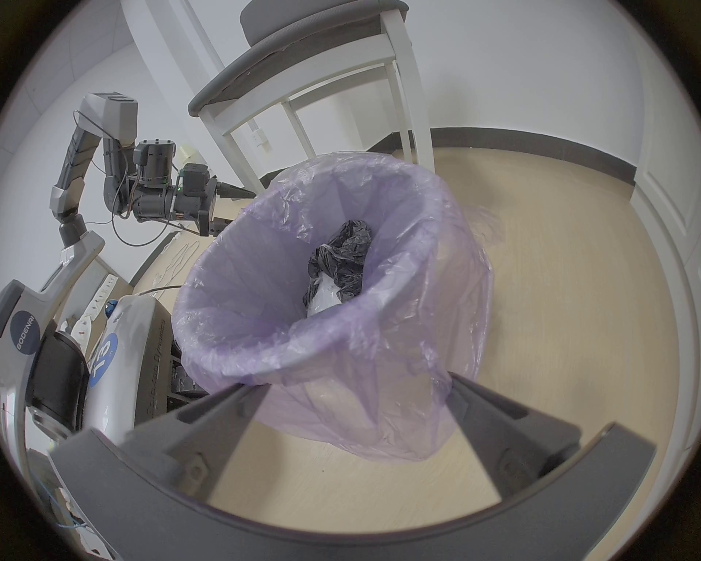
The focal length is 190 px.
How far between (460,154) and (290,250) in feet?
2.692

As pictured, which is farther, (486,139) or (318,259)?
(486,139)

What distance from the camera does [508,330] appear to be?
238 mm

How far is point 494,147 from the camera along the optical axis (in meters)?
0.586

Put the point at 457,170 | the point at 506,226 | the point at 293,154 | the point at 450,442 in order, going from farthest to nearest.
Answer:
the point at 293,154 > the point at 457,170 > the point at 506,226 > the point at 450,442

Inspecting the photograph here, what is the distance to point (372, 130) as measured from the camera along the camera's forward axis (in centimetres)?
68.3

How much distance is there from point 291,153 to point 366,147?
0.466 m

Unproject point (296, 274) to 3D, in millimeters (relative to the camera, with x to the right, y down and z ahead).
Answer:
(-72, -8, 250)

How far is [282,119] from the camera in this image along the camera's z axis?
73.0 cm

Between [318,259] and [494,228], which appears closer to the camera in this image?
[318,259]

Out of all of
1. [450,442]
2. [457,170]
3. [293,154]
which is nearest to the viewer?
[450,442]

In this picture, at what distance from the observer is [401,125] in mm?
482

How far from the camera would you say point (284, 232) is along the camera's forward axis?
0.763 ft

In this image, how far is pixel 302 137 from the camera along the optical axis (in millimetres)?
549

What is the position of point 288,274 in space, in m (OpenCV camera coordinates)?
(-0.081, -0.007, 0.244)

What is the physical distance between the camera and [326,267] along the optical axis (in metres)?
0.228

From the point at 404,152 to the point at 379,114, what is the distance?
338mm

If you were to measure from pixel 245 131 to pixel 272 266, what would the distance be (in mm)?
1227

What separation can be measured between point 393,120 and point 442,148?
0.908 ft

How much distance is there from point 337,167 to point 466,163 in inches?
26.56

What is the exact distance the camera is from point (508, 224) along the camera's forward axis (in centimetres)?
35.4

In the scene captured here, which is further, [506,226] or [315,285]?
[506,226]

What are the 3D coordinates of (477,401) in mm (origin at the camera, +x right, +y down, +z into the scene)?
(50, 48, 58)
